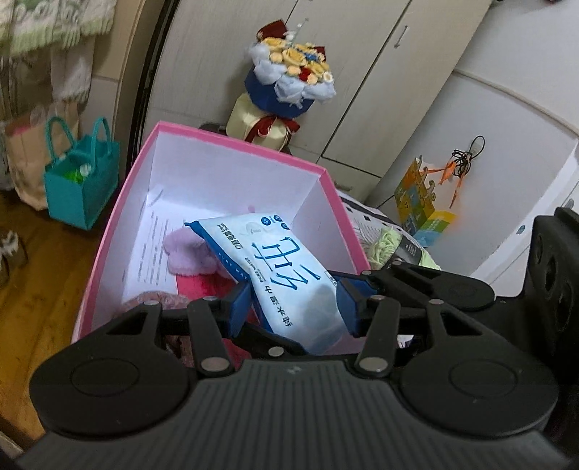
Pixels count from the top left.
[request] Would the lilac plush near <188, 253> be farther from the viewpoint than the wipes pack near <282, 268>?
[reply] yes
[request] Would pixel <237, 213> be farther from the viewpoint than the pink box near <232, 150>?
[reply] yes
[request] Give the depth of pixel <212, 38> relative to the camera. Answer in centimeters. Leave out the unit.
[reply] 68.1
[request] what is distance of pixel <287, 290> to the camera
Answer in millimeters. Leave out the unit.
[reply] 162
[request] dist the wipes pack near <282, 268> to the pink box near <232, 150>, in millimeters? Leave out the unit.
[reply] 164
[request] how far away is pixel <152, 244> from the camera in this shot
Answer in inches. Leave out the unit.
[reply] 10.3
